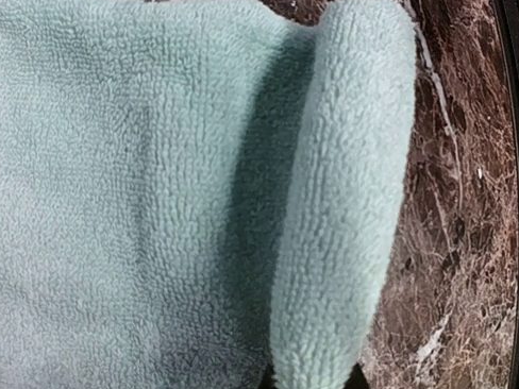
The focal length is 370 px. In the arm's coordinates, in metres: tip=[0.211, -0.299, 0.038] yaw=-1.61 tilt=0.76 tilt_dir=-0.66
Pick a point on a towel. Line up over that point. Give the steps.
Towel: at (189, 161)
Where the gripper would land: (276, 317)
Offset right in the picture ≈ -0.033 m
Offset up in the picture ≈ 0.049 m
Picture right, in the arm's axes = (cos(yaw), sin(yaw)) = (cos(-1.61), sin(-1.61)) = (-0.039, -0.999)
Picture up, in the arm's axes = (-sin(yaw), cos(yaw)) = (0.999, -0.039)
Move = offset right × picture right + offset up × picture up = -0.033 × (-0.039, -0.999) + 0.049 × (0.999, -0.039) = (0.050, 0.031) m
Goal = tip + move = (0.211, -0.299) + (0.050, 0.031) = (0.261, -0.268) m
Distance to move = √(0.050² + 0.031²) = 0.059 m
Lined up before the move (within 0.02 m)? 0.059 ≥ 0.02, so no
